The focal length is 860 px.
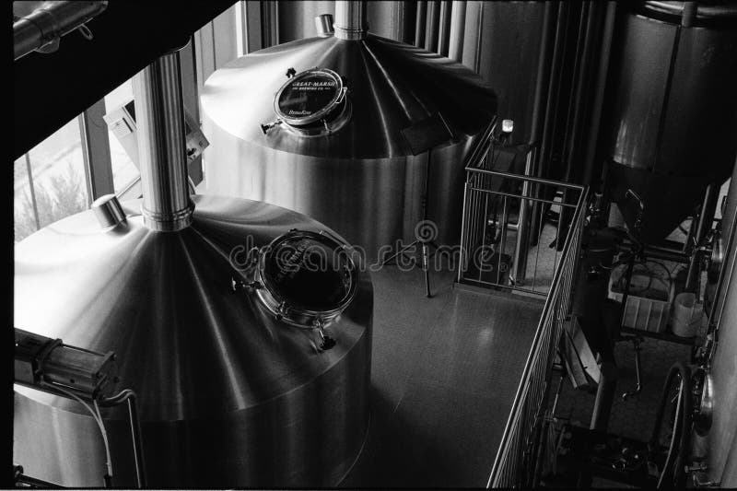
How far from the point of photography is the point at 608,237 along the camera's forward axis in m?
7.11

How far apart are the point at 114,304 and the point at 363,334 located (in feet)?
4.03

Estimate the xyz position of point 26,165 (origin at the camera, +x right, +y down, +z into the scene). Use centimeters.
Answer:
(-258, -60, 646)

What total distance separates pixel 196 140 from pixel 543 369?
94.6 inches

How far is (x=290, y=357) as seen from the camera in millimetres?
3980

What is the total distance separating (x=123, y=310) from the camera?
12.6 ft

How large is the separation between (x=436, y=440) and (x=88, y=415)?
2077 millimetres

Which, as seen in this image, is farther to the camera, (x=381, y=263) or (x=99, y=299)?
(x=381, y=263)

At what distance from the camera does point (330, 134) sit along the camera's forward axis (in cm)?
611

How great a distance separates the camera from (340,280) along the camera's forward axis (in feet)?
14.8

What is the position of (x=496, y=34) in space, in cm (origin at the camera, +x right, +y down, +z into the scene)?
(135, -224, 909)

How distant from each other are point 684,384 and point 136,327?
2.82 m

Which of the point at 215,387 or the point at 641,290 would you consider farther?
the point at 641,290

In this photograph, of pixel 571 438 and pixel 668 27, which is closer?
pixel 571 438

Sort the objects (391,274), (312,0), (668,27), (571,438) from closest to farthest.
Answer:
1. (571,438)
2. (391,274)
3. (668,27)
4. (312,0)

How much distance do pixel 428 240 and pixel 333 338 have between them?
2.46 meters

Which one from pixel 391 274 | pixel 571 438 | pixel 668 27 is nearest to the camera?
pixel 571 438

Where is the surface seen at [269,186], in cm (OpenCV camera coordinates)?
(-72, -43, 626)

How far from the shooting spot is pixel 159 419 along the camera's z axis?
358 cm

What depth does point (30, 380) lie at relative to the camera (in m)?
2.65

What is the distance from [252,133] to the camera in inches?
245

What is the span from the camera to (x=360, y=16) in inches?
265

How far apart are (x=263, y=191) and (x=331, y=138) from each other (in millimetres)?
659
